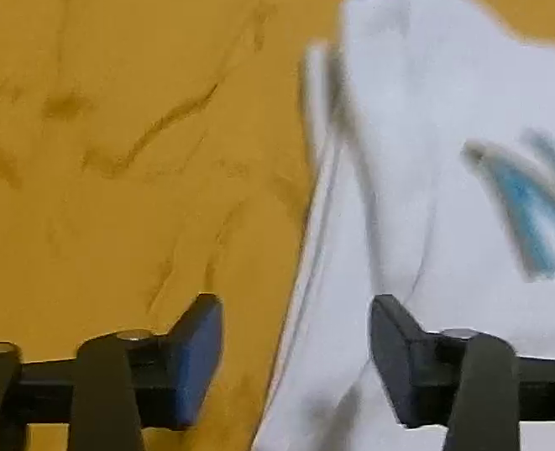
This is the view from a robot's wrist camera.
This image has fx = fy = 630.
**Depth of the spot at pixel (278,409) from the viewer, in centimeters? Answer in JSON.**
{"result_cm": 19.3}

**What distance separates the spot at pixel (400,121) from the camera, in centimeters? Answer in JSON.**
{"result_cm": 26.8}

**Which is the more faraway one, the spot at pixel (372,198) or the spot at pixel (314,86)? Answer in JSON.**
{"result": "spot at pixel (314,86)"}

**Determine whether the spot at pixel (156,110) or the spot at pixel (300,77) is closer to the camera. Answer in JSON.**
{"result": "spot at pixel (156,110)"}

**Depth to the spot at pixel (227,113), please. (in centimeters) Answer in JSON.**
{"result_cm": 28.9}

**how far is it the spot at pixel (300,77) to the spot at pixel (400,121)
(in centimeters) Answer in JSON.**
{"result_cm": 7.3}

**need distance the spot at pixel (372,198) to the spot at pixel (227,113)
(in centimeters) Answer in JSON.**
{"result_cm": 8.7}

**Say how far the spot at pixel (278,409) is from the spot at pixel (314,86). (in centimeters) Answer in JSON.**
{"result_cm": 17.1}

